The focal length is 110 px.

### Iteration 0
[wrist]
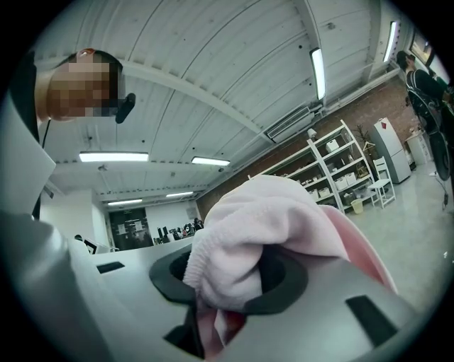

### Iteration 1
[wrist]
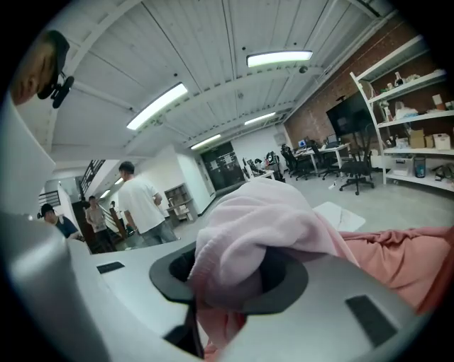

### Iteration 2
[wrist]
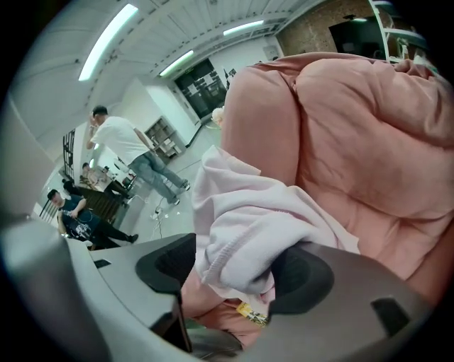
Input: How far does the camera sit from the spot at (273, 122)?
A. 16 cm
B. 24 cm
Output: A
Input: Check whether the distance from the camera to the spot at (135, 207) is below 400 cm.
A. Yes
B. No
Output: A
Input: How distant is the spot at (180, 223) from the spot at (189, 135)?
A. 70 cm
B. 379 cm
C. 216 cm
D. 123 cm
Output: B
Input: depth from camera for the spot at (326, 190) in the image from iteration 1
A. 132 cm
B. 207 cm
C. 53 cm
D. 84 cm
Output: B
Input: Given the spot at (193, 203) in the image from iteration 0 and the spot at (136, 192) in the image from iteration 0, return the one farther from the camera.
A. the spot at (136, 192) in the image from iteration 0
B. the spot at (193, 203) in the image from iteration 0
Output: B
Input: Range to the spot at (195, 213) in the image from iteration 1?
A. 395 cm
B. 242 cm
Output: A
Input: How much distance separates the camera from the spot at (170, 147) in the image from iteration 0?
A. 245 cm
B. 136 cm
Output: A
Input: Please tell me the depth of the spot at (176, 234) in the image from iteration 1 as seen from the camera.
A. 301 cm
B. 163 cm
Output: A
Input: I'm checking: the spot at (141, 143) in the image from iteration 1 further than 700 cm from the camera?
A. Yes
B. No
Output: B
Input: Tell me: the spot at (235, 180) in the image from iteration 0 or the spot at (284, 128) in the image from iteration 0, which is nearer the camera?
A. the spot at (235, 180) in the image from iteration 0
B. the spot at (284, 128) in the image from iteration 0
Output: B
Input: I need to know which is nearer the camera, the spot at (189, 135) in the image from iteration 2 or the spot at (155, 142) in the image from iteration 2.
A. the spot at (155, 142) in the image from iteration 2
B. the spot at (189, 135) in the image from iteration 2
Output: A
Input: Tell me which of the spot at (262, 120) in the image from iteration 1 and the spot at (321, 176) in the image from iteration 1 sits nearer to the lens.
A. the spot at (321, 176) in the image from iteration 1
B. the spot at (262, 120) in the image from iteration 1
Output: A
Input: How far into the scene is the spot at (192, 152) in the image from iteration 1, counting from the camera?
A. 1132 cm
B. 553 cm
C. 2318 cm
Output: B
